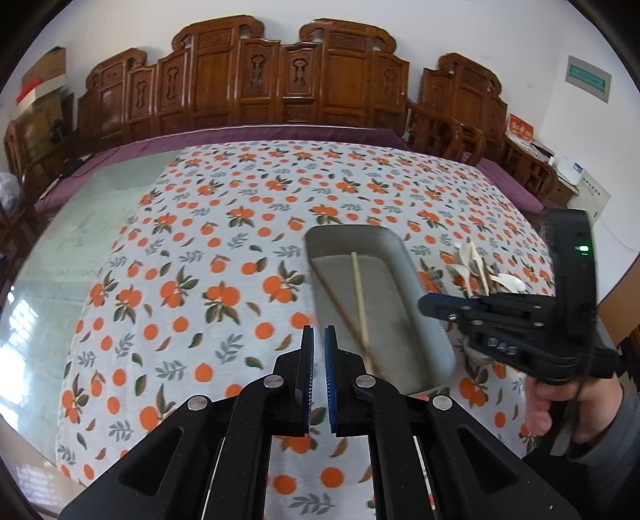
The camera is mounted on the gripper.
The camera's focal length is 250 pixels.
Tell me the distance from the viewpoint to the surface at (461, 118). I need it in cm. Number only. 112.0
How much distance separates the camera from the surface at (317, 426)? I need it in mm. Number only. 197
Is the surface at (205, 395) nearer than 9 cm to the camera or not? no
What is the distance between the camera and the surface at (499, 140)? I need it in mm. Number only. 1171
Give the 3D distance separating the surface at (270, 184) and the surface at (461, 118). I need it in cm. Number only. 141.9
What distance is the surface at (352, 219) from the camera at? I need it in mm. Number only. 403
